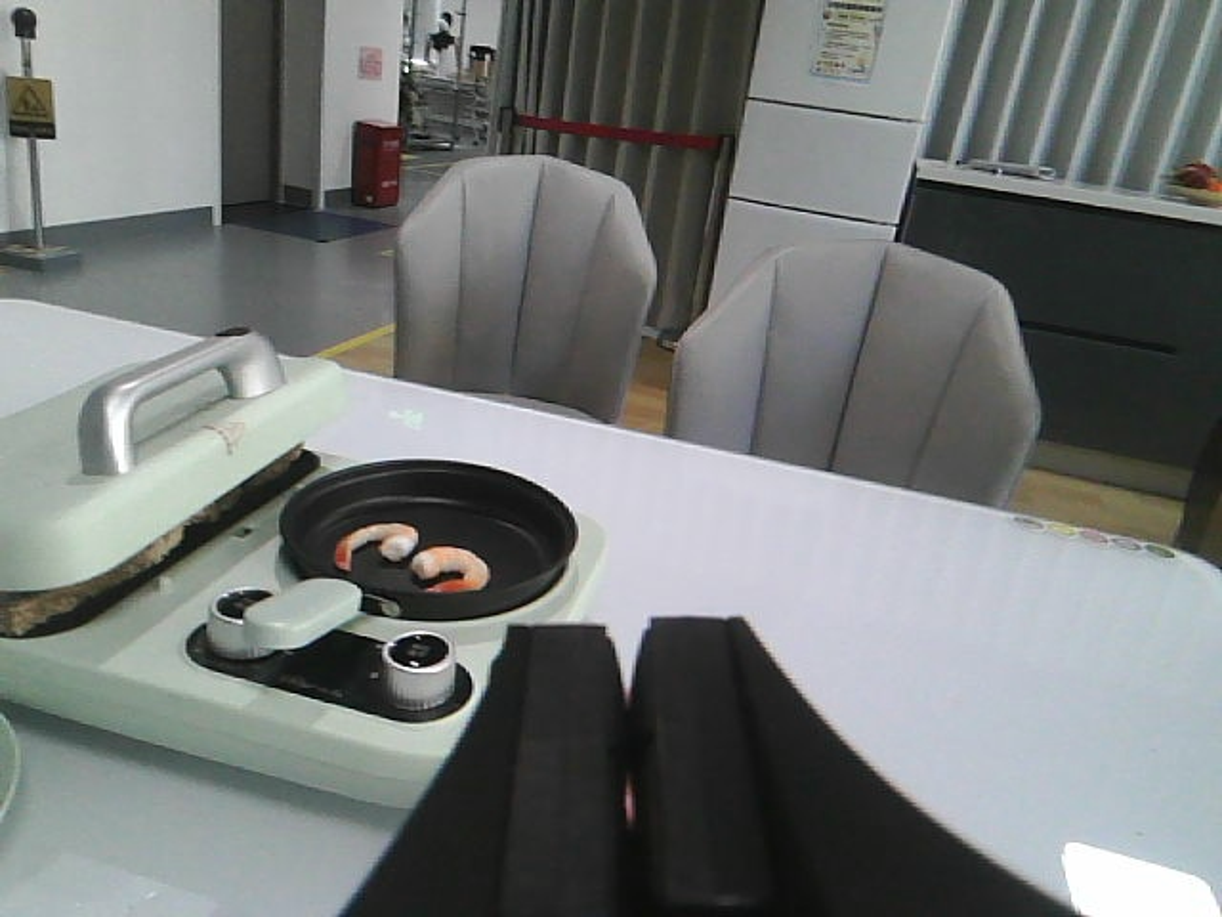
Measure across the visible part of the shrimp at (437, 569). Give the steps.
Real span ≈ 4.1 cm
Edges: (411, 569), (487, 569)
Span in pixels = 487 - 411 = 76 px
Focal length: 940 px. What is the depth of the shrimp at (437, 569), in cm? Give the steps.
Depth = focal length · real span / span in pixels = 940 · 4.1 / 76 = 50.7 cm
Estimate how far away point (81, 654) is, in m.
0.41
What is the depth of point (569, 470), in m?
0.82
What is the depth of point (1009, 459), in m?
1.17
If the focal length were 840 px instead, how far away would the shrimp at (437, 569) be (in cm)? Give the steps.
Depth = focal length · real span / span in pixels = 840 · 4.1 / 76 = 45.3 cm
